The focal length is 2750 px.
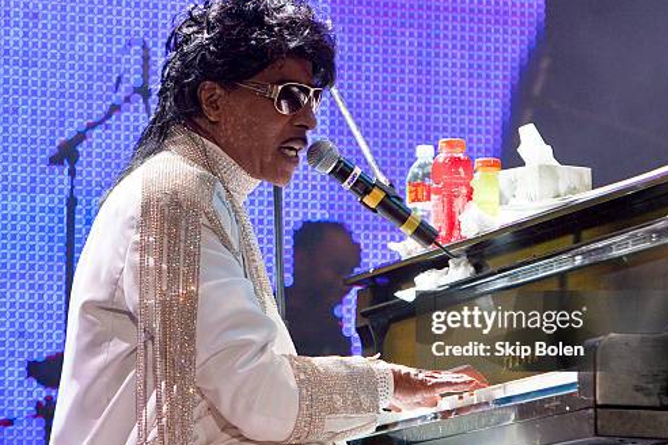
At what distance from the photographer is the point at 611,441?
4817 millimetres

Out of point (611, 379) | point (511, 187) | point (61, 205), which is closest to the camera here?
point (611, 379)

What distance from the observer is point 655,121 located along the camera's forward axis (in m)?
12.0

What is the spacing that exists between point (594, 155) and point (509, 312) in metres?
5.43

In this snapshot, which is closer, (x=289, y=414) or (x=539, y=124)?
(x=289, y=414)

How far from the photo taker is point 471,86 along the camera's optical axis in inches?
463

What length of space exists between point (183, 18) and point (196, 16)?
91mm

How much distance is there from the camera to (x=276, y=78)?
581cm

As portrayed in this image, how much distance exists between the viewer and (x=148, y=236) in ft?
16.7

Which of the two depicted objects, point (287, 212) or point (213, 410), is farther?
point (287, 212)

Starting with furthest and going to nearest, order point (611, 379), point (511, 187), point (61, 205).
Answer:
point (61, 205) → point (511, 187) → point (611, 379)

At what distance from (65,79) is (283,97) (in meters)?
5.47

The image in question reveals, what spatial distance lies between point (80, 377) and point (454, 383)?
2.53 feet

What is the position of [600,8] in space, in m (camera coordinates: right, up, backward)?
(1.17, 0.93, -12.01)

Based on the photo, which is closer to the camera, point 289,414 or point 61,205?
point 289,414

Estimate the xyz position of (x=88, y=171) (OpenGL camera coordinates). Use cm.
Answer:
(-99, 21, -1111)

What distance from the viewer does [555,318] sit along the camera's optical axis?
607 cm

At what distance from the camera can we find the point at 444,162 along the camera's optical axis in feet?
25.6

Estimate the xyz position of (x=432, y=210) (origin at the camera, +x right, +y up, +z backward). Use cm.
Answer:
(28, 3, -779)

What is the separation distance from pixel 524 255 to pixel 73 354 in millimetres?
1435

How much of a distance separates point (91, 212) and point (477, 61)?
1885mm

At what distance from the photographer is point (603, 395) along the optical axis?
4.70 m

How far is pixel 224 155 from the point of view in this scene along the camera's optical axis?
5.67 m
